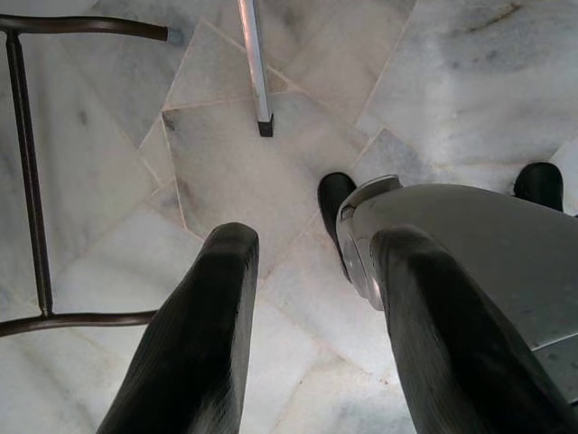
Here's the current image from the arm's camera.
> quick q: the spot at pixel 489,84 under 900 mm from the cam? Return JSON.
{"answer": true}
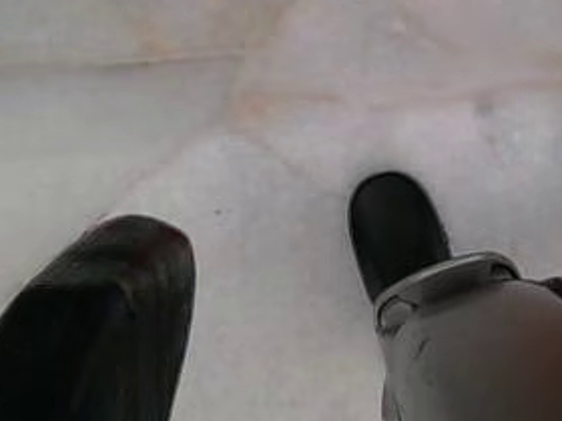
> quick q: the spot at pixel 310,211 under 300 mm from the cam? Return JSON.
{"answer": false}
